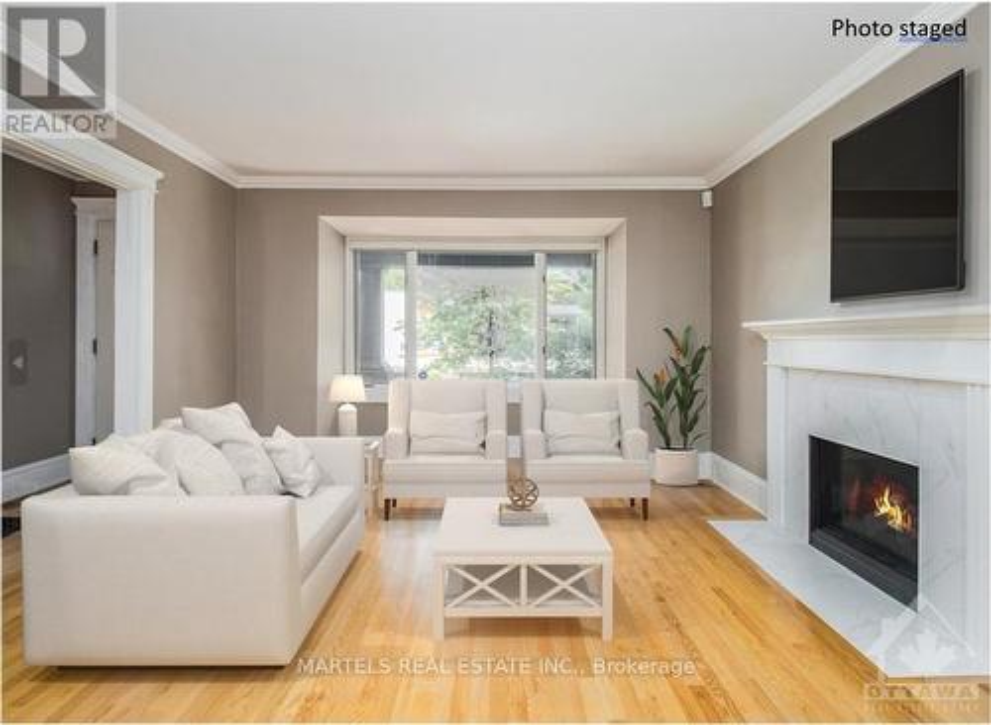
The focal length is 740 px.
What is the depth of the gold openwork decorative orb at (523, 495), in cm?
346.2
